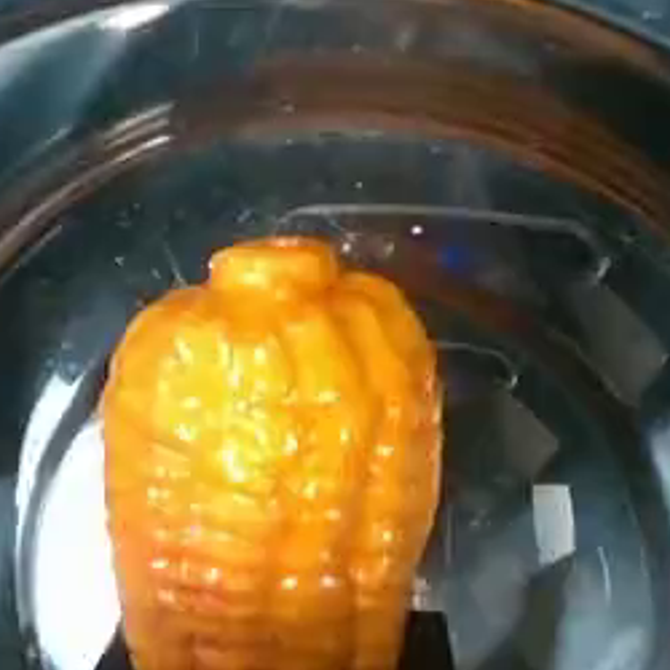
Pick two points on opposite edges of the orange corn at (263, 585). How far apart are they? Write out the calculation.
Physical size ≈ 3.7 cm
Opposite edges: (116, 585), (414, 585)
Size in pixels = 414 - 116 = 298 px
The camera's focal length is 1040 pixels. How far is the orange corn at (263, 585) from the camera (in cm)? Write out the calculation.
Depth = focal length * physical size / size in pixels = 1040 * 3.7 / 298 = 12.9 cm
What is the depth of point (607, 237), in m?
0.20
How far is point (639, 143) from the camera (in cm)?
17.2
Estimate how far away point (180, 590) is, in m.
0.12
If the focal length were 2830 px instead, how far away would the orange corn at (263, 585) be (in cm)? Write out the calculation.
Depth = focal length * physical size / size in pixels = 2830 * 3.7 / 298 = 35.1 cm
